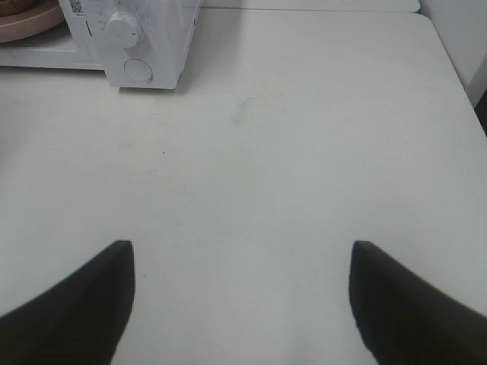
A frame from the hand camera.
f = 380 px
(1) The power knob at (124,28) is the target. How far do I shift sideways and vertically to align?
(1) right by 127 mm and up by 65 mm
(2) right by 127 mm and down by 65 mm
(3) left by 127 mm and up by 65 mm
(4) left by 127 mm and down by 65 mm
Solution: 3
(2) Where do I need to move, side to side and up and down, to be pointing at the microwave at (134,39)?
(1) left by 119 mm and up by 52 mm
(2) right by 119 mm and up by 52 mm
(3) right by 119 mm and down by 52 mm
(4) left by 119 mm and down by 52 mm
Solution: 1
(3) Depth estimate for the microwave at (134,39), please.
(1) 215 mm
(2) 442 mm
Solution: 2
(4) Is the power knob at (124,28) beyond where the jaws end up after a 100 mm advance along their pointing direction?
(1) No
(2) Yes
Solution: 2
